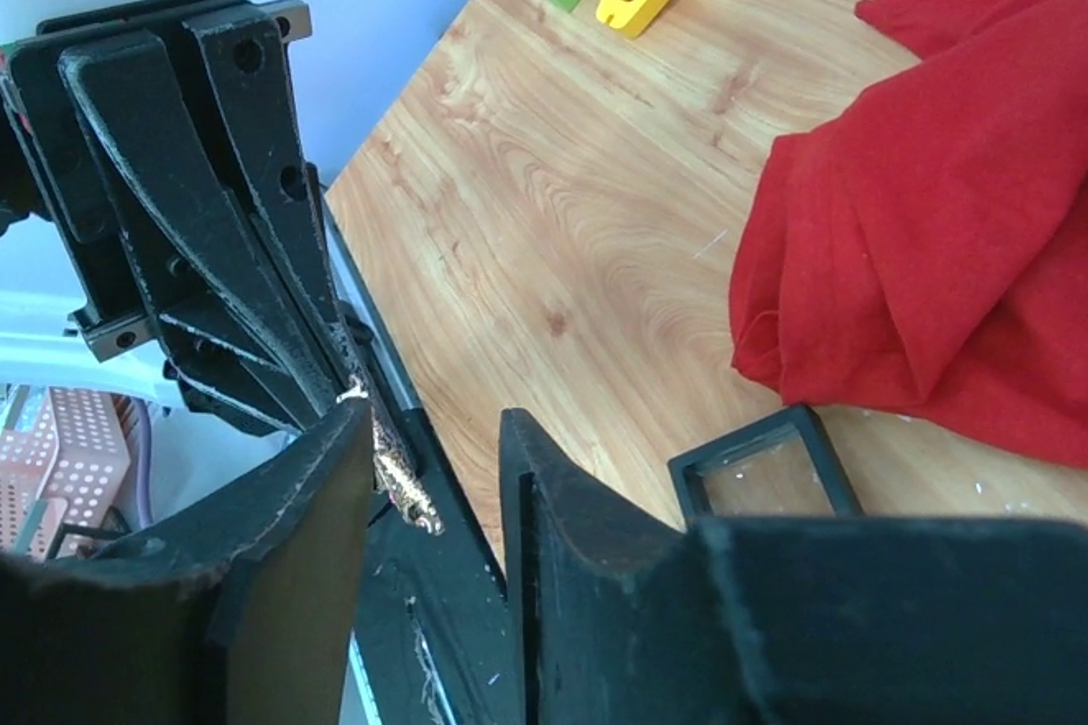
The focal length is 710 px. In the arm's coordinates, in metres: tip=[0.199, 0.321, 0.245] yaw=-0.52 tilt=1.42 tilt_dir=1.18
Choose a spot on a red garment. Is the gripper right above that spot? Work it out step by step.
Red garment: at (949, 280)
Where the gripper would land: (813, 561)
Offset right in the image ≈ 0.083 m
Offset up in the image ≈ 0.088 m
Image right, in the arm's axes = (cos(yaw), sin(yaw)) = (cos(-0.52), sin(-0.52)) = (0.868, -0.497)
Image up, in the arm's axes = (-sin(yaw), cos(yaw)) = (0.497, 0.868)
Move = offset right · image right + offset up · image up = 0.083 · (0.868, -0.497) + 0.088 · (0.497, 0.868) = (0.116, 0.035) m
New position = tip + move = (0.199, 0.321) + (0.116, 0.035) = (0.315, 0.356) m
Length of the move = √(0.116² + 0.035²) = 0.121 m
Lined up (within 0.02 m)? 0.121 ≥ 0.02, so no
